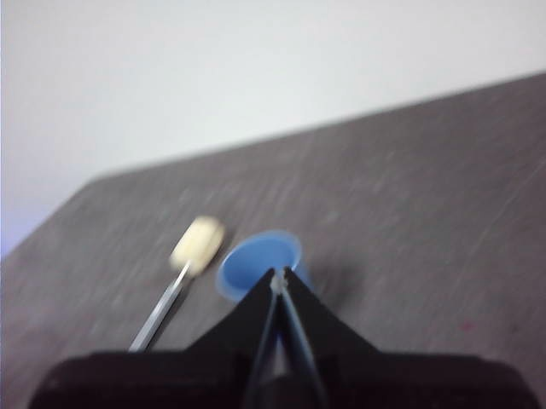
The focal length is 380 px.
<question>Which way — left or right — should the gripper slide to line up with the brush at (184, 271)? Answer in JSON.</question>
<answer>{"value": "left"}</answer>
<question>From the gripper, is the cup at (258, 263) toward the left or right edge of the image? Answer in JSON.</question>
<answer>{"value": "left"}</answer>
